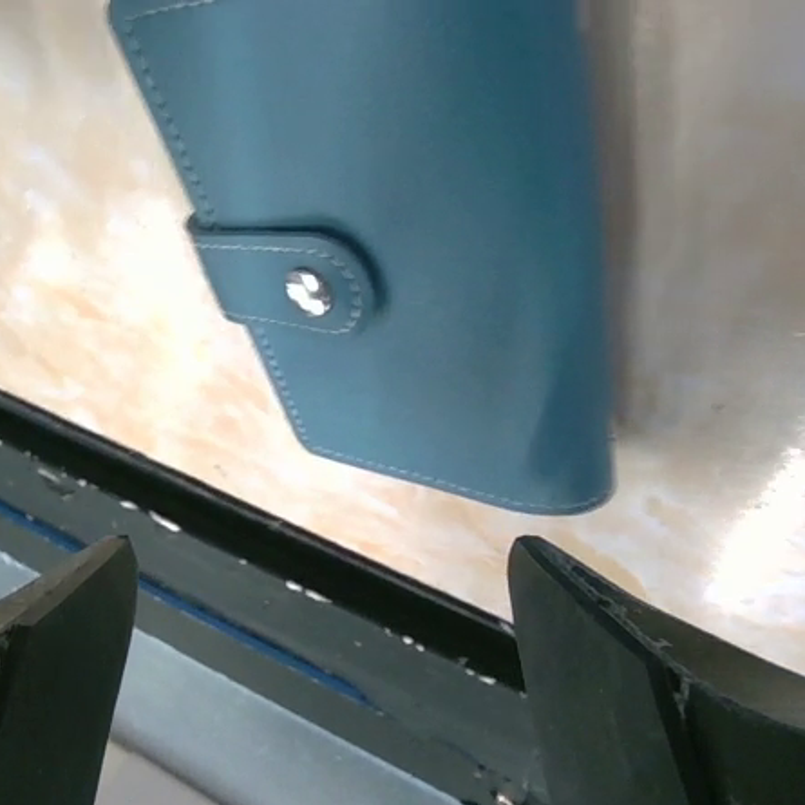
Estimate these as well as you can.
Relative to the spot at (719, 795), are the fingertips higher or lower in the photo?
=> In the photo, the fingertips appear higher than the spot at (719, 795).
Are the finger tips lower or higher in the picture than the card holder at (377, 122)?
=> In the picture, the finger tips appear lower than the card holder at (377, 122).
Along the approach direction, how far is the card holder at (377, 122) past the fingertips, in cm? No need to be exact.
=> 3 centimetres along the approach axis.
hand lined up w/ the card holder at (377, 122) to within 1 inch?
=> Nope
